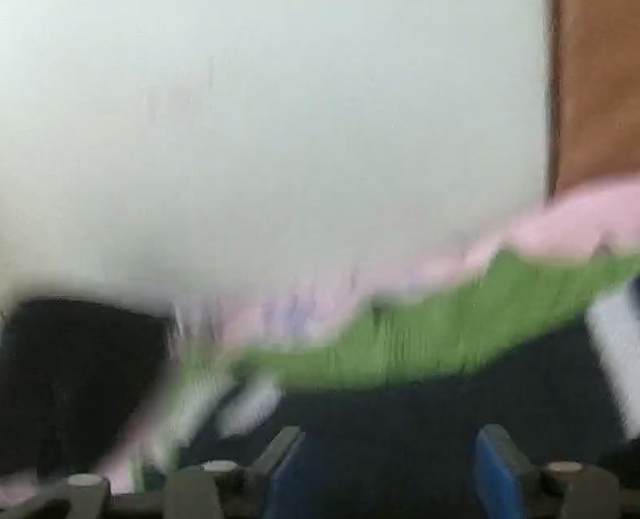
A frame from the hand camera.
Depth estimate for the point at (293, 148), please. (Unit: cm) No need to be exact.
Around 49 cm
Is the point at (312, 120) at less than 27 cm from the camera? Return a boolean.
False
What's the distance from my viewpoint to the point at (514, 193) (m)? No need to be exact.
Around 0.43 m
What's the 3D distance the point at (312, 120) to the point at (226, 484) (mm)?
Around 403 mm
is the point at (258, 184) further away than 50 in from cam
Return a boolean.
False
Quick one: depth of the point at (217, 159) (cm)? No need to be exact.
Around 54 cm
